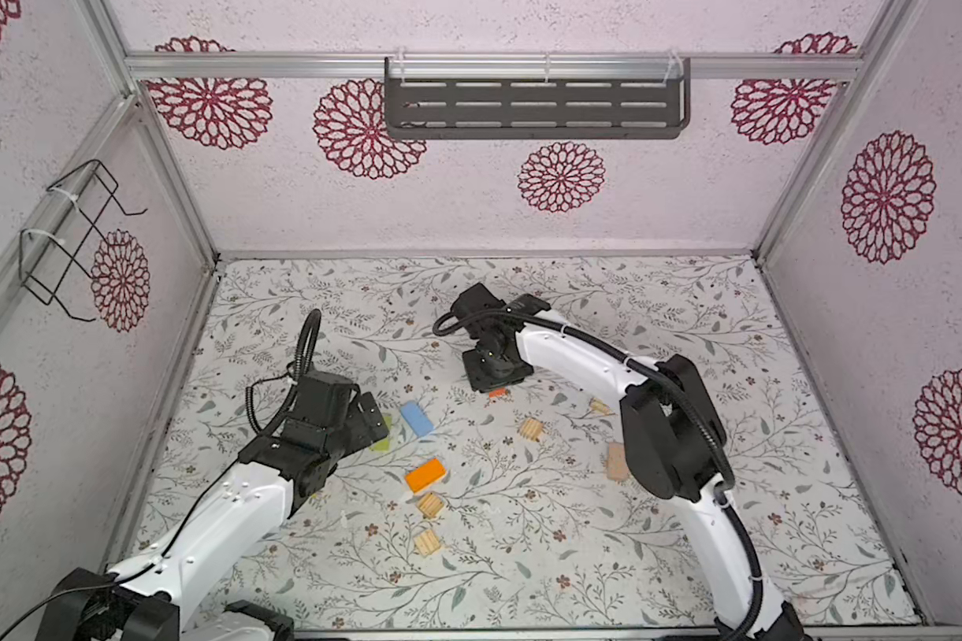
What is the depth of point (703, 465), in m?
0.62
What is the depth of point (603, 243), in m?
1.28
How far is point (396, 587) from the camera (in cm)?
82.3
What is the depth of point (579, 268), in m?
1.23
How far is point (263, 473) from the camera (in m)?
0.59
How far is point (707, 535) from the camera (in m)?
0.62
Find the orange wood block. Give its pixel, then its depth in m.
(418, 478), 0.926 m
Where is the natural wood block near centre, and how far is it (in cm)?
(430, 505), 88.4 cm
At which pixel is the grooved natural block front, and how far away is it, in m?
(427, 542), 0.851 m
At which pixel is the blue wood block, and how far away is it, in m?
(419, 420), 0.983 m
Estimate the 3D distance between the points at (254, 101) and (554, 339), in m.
0.69
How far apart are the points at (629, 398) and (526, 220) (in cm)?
70.6
